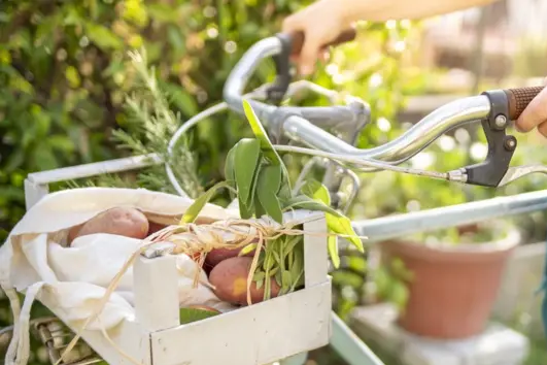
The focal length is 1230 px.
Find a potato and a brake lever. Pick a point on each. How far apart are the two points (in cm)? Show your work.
Potato: pixel (114, 224), depth ~ 117.2 cm
Brake lever: pixel (507, 145), depth ~ 110.9 cm
Difference in the image plane ~ 37.3 cm
Depth difference = 117.2 - 110.9 = 6.3 cm
Straight-line distance = sqrt(difference in the image plane**2 + depth difference**2) = sqrt(37.3**2 + 6.3**2) = 37.8 cm
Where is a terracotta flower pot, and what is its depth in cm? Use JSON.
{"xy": [451, 285], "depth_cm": 251.9}
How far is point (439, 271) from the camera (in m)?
2.51
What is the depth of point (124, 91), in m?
1.85
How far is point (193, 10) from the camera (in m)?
1.88
